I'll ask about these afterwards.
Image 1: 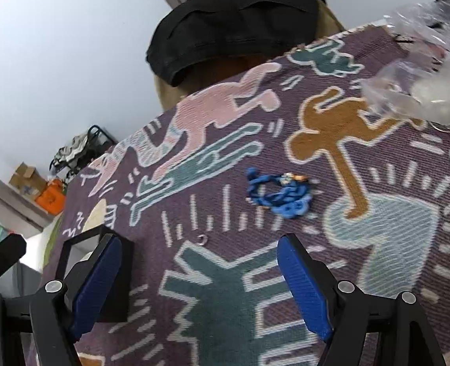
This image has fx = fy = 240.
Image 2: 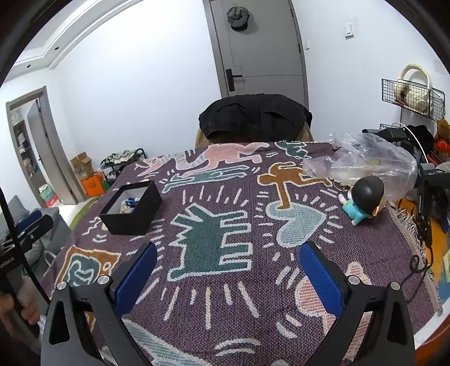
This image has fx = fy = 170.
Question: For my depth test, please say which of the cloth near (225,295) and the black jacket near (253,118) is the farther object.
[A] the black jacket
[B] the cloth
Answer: [A] the black jacket

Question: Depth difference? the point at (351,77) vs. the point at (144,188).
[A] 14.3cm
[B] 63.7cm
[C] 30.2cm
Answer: [C] 30.2cm

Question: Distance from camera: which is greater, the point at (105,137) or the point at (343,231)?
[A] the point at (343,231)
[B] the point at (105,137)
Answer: [B] the point at (105,137)

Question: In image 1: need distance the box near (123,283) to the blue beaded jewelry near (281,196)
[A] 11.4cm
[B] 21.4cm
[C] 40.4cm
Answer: [B] 21.4cm

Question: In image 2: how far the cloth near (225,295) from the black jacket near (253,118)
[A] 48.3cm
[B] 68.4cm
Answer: [B] 68.4cm

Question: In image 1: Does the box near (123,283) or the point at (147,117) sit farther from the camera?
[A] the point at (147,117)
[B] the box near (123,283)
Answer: [A] the point at (147,117)

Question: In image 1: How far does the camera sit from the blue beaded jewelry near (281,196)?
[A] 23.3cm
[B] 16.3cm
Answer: [A] 23.3cm

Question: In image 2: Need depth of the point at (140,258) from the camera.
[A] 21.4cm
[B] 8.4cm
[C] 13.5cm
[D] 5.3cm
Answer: [B] 8.4cm

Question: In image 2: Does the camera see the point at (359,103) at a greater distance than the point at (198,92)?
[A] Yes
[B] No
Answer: [B] No

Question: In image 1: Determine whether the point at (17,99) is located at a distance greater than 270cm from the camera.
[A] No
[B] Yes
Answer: [A] No

